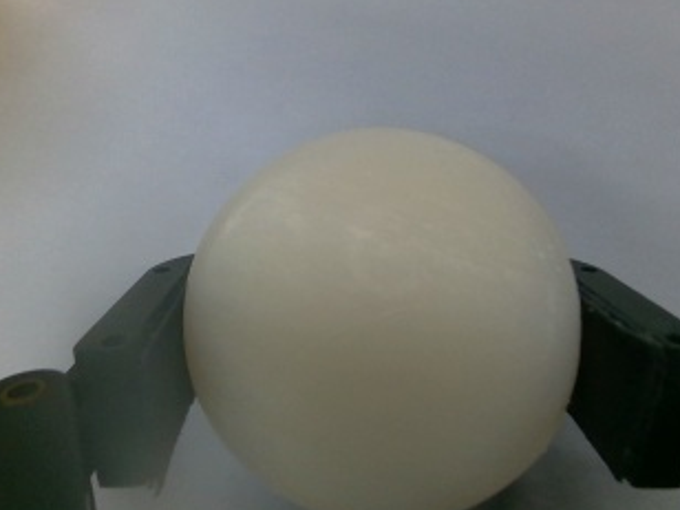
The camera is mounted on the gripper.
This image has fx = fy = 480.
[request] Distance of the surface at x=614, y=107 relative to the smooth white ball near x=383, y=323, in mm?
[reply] The vector from the smooth white ball near x=383, y=323 to the surface at x=614, y=107 has a length of 96 millimetres.
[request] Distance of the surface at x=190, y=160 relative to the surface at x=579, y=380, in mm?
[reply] The vector from the surface at x=579, y=380 to the surface at x=190, y=160 has a length of 106 millimetres.
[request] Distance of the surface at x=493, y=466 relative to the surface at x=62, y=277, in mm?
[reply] The vector from the surface at x=62, y=277 to the surface at x=493, y=466 has a length of 115 millimetres.
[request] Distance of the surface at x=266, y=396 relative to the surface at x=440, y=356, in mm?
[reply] The vector from the surface at x=440, y=356 to the surface at x=266, y=396 has a length of 26 millimetres.
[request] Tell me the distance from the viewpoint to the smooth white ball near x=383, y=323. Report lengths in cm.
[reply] In camera coordinates, the smooth white ball near x=383, y=323 has a depth of 6.7 centimetres.
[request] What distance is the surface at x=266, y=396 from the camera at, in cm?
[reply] The surface at x=266, y=396 is at a depth of 7.1 centimetres.
